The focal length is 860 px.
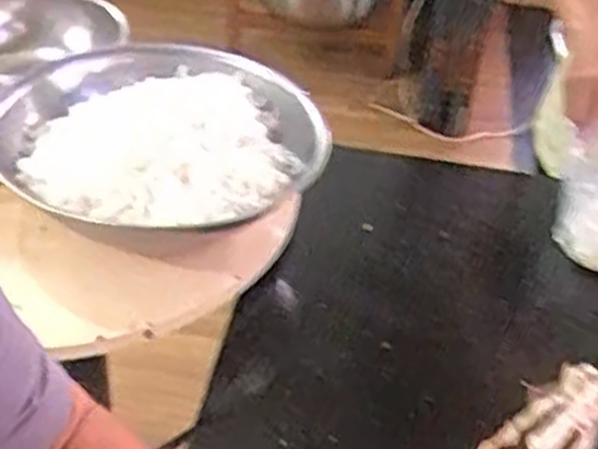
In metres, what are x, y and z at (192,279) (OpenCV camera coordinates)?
(-0.113, 0.058, 0.915)

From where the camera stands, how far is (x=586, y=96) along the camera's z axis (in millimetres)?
962

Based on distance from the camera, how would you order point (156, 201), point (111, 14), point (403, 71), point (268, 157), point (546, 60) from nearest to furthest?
1. point (156, 201)
2. point (268, 157)
3. point (111, 14)
4. point (546, 60)
5. point (403, 71)

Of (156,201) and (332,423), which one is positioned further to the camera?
(332,423)

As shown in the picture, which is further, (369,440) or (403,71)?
(403,71)

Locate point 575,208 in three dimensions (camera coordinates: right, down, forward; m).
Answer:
(0.324, -0.019, 1.008)

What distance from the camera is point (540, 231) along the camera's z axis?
104.3cm

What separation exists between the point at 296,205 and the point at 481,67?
1313 millimetres

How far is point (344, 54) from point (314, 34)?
0.411 ft

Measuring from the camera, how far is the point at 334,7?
8.106ft

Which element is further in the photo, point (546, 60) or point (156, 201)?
point (546, 60)

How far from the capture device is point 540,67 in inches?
82.42

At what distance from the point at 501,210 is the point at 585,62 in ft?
0.678

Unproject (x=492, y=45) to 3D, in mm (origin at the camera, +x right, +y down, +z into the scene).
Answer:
(490, -453, 2169)

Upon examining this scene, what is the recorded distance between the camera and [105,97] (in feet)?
3.239

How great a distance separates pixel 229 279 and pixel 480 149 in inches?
56.08

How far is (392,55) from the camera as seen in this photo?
2.374m

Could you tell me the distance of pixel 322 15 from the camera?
8.202ft

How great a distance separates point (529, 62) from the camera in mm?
2107

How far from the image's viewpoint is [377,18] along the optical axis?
240.1 cm

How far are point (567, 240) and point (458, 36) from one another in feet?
4.223

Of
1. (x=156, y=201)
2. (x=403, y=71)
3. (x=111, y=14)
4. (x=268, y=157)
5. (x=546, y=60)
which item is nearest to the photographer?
(x=156, y=201)

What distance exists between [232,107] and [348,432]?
0.475 m
